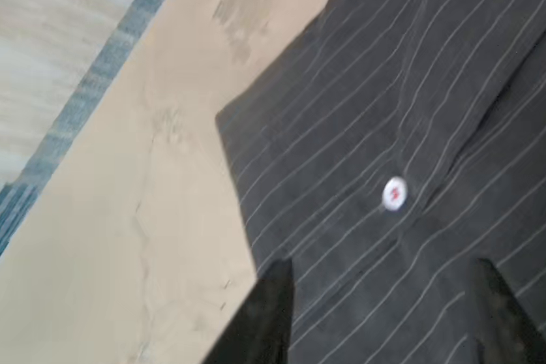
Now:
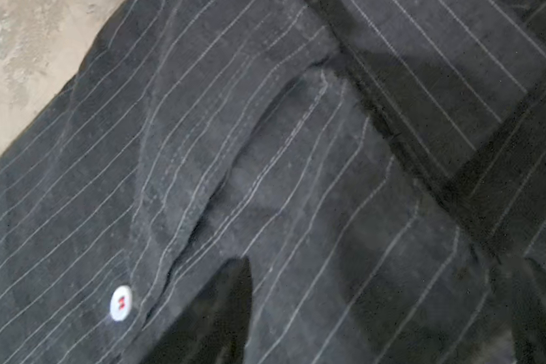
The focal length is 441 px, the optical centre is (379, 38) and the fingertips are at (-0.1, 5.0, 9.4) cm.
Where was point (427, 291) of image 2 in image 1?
out of view
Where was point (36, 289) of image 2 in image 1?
[304, 185]
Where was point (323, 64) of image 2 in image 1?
out of view
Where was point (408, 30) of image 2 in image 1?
out of view
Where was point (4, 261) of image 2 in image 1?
[272, 162]
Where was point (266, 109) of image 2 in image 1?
out of view
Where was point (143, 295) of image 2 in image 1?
[423, 182]
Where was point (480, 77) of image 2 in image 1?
out of view
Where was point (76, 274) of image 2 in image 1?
[343, 172]
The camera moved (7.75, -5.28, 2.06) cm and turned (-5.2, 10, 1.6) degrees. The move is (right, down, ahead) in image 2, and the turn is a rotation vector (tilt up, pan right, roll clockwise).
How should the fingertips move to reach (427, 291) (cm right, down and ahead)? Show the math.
In image 1: out of view, so can't triangulate
Depth ~ 10.2 cm
Right of the camera ~ 1.1 cm
Down from the camera ~ 5.5 cm
Offset = (right, down, depth) - fingertips = (1.1, 5.5, 10.2) - (-0.1, 5.0, 9.4) = (1.2, 0.5, 0.8) cm
Between the fingers? yes
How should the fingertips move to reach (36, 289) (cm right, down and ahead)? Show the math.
In image 1: (304, 185)
Lens distortion: small
With the camera's turn undone = (304, 185) rotated by (5.2, -10, -1.6) degrees = (228, 150)
Shift in x = 228 - 36 = 192 px
Pixels from centre = 228 - 379 = -151 px
Depth = (focal length * move right - pixels from centre * move ahead) / shift = (441 * 7.75 - (-151) * 2.06) / 192 = (3417.75 - (-311.06)) / 192 = 3728.81 / 192 = 19.4 cm
Right of the camera ~ -15.1 cm
Down from the camera ~ 10.4 cm
Offset = (right, down, depth) - fingertips = (-15.1, 10.4, 19.4) - (-0.1, 5.0, 9.4) = (-15.0, 5.4, 10.0) cm
Between the fingers? no
